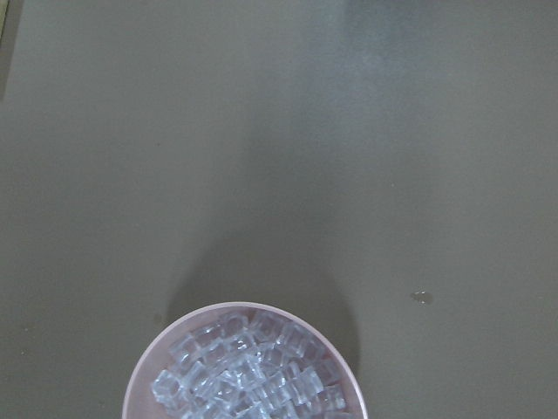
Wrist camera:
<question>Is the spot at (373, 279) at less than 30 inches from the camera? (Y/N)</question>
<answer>Y</answer>
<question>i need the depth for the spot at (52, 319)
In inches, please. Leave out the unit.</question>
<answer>17.8</answer>
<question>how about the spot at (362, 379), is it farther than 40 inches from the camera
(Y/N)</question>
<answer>N</answer>
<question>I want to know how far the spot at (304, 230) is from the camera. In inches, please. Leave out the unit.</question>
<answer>16.7</answer>
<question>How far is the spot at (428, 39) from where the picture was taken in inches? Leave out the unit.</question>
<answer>16.8</answer>
